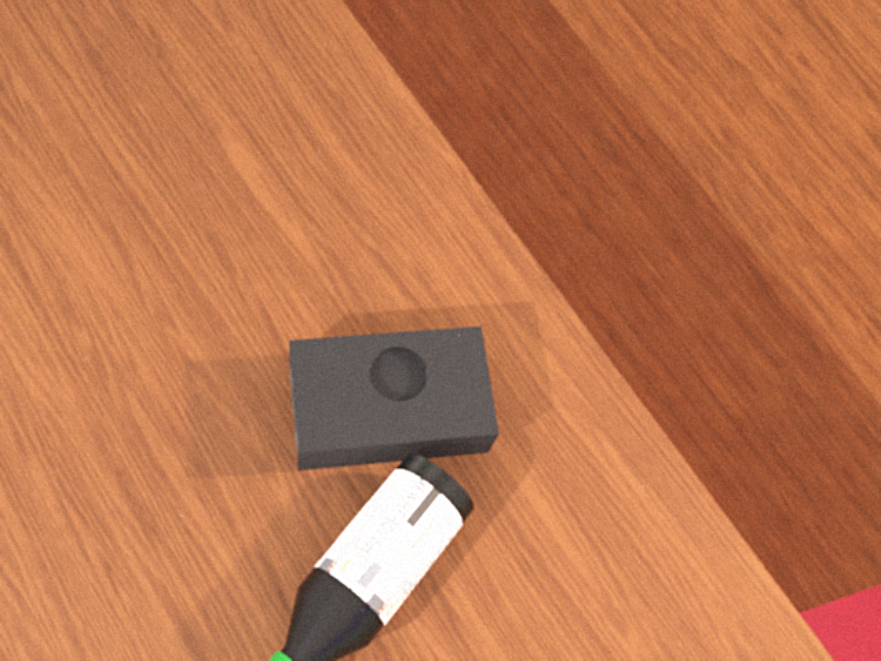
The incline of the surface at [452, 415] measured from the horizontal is 0 degrees.
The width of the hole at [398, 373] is 0.04m.
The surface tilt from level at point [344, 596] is 0 degrees.
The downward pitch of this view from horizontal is 65 degrees.
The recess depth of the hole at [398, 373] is 0.01m.
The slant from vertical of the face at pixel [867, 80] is 0 degrees.
